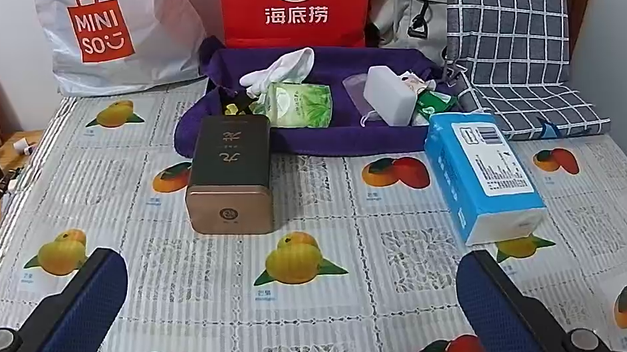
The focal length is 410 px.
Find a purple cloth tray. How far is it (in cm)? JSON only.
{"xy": [339, 135], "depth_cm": 48.3}
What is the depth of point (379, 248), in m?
0.397
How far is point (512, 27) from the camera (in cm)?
58.2
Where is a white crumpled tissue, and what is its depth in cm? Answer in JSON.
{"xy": [279, 69], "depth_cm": 52.8}
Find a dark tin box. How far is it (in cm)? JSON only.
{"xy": [231, 175], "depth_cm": 38.7}
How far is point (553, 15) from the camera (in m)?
0.590
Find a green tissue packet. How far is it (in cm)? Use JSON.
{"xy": [300, 105], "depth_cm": 48.3}
